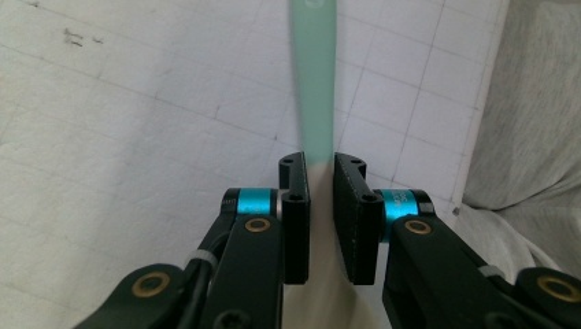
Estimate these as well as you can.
Query: Tell me the distance from the viewpoint to the green handle. Write "unknown" for anything that's not in the picture.
Result: 0.118 m.
Query: Estimate how far from the lens the point at (111, 73) is.
Result: 0.116 m.
Query: Calculate the distance from the point at (421, 125) to the point at (169, 119).
Result: 0.099 m.
